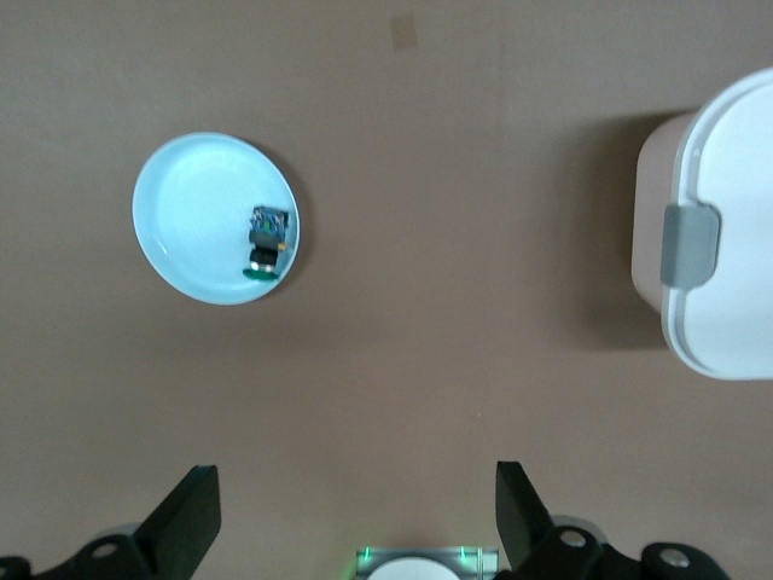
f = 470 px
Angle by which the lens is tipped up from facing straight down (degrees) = 18
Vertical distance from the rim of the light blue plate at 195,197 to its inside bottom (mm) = 17
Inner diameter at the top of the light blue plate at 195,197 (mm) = 177
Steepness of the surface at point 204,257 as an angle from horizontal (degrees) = 1
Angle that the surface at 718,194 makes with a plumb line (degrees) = 90
